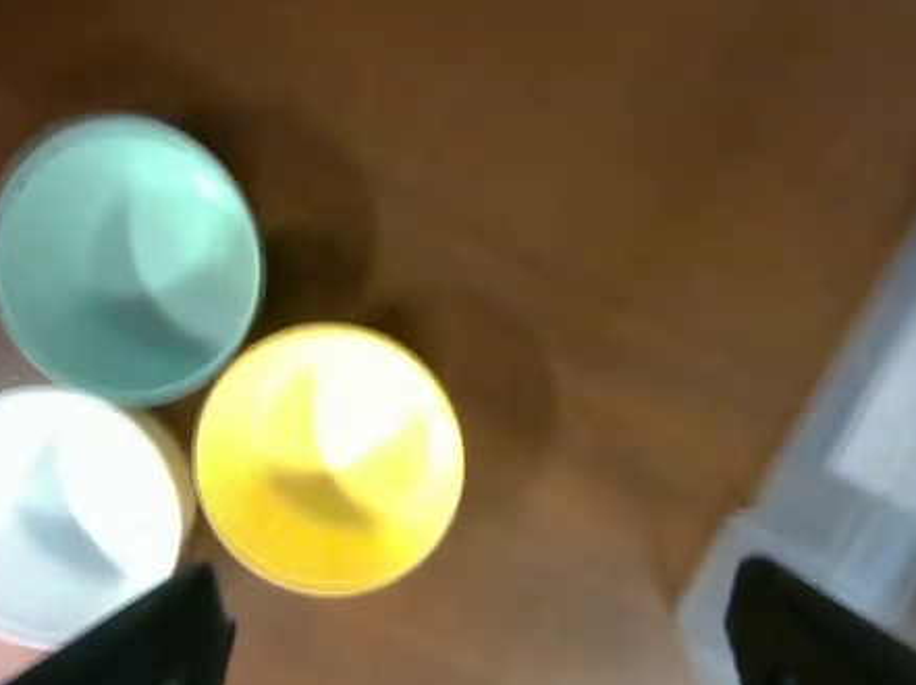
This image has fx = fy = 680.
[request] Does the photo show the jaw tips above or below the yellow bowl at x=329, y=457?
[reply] below
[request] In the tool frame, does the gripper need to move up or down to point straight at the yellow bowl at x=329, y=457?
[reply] down
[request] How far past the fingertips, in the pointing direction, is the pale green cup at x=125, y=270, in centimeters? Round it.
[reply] 25
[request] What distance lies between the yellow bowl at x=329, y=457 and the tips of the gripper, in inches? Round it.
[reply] 10
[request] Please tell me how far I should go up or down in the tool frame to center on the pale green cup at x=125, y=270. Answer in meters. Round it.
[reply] 0.04 down
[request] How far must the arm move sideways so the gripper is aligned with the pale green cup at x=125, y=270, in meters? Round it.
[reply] 0.18 to the left
